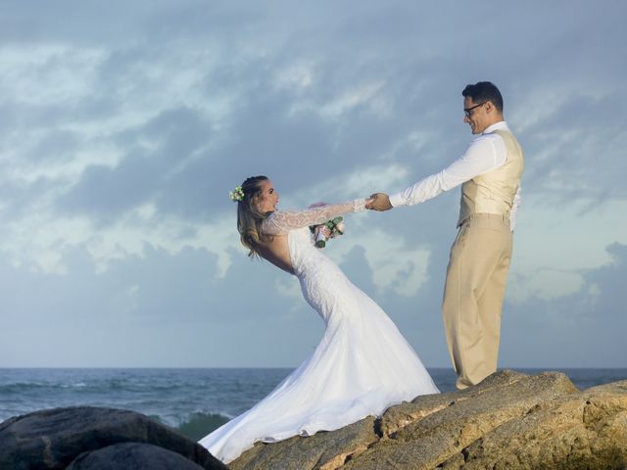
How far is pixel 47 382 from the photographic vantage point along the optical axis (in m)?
40.1

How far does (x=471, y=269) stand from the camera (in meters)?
8.48

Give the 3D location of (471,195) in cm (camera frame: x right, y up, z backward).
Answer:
(146, 37, -874)

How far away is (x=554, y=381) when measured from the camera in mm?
7254

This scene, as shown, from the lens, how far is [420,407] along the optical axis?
7.28 meters

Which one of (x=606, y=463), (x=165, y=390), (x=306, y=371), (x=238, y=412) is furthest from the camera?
(x=165, y=390)

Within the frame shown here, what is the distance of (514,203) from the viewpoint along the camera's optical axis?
9016 mm

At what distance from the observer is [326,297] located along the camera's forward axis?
8648 mm

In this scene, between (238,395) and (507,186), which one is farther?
(238,395)

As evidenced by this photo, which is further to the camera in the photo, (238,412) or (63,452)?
(238,412)

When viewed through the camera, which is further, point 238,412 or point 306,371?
point 238,412

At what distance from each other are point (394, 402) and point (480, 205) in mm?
2027

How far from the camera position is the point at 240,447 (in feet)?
25.5

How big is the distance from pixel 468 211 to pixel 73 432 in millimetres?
4530

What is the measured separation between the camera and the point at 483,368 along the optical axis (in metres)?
8.48

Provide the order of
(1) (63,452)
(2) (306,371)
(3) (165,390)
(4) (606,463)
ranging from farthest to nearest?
(3) (165,390), (2) (306,371), (4) (606,463), (1) (63,452)

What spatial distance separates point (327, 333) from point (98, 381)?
118ft

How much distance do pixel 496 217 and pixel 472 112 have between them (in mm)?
1061

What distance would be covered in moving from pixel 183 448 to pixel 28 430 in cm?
91

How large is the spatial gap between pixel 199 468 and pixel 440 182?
4.35m

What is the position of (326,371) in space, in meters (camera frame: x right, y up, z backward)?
(0.12, -1.20, -8.27)

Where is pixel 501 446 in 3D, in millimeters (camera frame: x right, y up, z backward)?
(1288, -1449, -6480)

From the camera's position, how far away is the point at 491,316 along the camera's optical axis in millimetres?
8719
